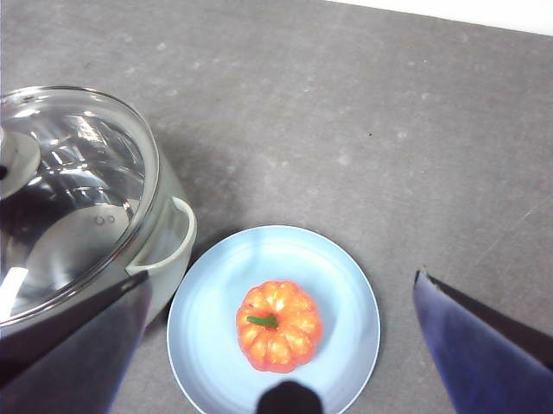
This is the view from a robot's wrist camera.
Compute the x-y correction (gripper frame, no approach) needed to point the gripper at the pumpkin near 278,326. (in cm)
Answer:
left: 0.4, down: 14.4
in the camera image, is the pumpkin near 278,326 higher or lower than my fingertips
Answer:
lower
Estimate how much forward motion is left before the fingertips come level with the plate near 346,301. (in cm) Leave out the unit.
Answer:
21.8
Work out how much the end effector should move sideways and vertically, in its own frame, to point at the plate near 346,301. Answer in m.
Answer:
right: 0.064, down: 0.161
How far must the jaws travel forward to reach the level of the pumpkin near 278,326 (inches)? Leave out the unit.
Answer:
6.2
